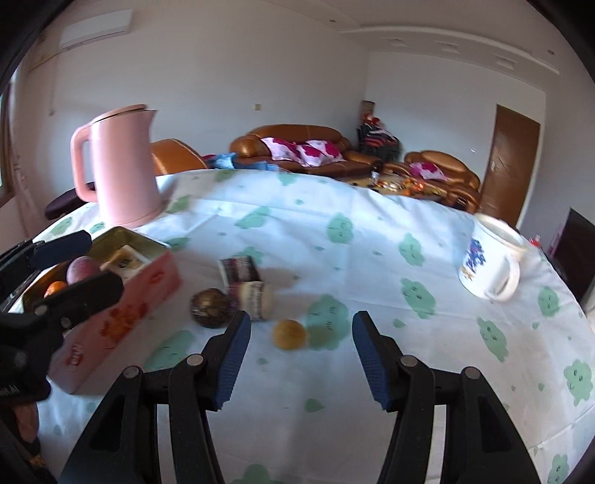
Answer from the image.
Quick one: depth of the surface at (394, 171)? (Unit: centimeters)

299.5

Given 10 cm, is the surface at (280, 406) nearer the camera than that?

No.

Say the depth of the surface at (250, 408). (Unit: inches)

5.4

